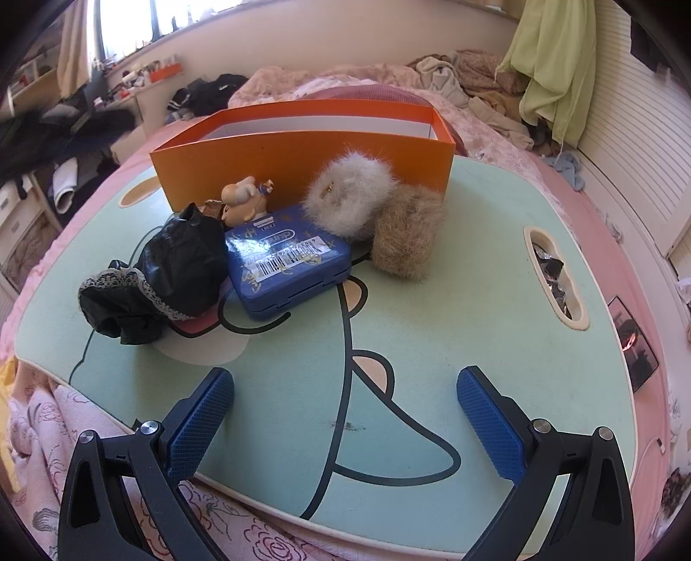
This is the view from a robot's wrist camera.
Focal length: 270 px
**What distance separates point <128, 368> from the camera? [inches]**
Close to 4.4 in.

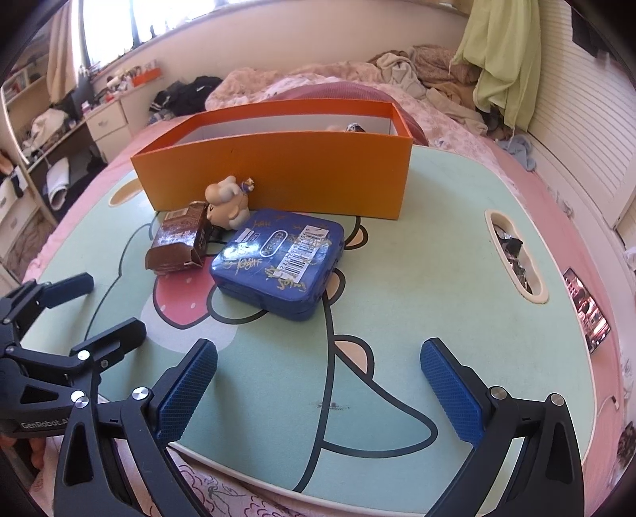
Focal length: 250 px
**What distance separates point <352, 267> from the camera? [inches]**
Close to 5.9 in.

